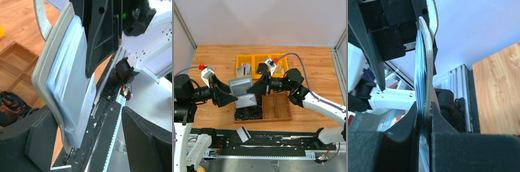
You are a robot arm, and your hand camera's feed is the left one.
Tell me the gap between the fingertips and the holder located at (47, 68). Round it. 6 cm
